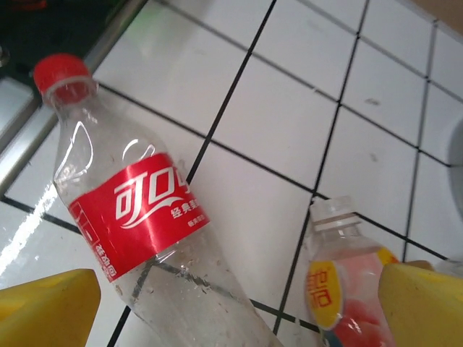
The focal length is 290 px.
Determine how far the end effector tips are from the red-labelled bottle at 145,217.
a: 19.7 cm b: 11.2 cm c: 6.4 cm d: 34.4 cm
c
